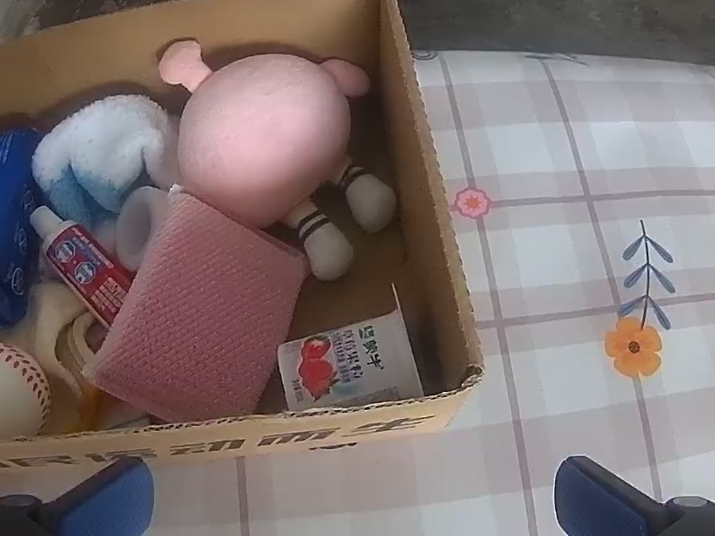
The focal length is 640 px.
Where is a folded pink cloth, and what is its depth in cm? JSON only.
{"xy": [200, 320], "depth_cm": 28.8}
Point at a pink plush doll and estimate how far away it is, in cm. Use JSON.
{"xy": [263, 142], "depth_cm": 29.8}
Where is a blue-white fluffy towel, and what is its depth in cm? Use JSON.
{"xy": [103, 153], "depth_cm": 31.9}
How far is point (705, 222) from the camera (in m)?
0.357
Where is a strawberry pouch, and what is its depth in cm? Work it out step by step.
Position in the image: (347, 369)
Endpoints: (282, 380), (409, 344)
Size in the image = sqrt((409 - 282)^2 + (380 - 344)^2) = 132 px
Real size ≈ 5.8 cm
Distance from the camera = focal length * real size / size in the image = 640 * 5.8 / 132 = 28.1 cm
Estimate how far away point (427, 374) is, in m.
0.295
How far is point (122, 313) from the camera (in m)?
0.278
